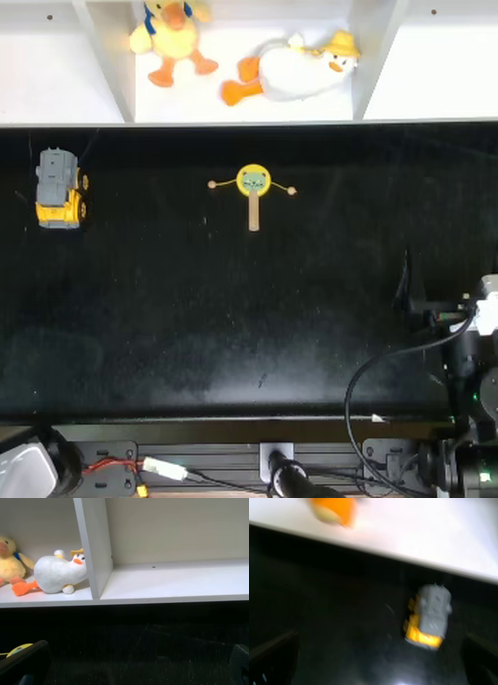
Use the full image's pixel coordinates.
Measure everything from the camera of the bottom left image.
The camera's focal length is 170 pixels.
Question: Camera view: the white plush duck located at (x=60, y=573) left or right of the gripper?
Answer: left

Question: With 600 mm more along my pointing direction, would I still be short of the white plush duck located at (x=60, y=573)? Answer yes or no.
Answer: No

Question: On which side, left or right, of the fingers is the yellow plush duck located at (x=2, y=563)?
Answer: left

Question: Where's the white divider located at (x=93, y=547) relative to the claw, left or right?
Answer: left

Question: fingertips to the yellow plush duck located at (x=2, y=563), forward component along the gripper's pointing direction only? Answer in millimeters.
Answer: 311

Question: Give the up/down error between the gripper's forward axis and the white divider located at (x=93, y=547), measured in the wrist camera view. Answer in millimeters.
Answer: 4 up

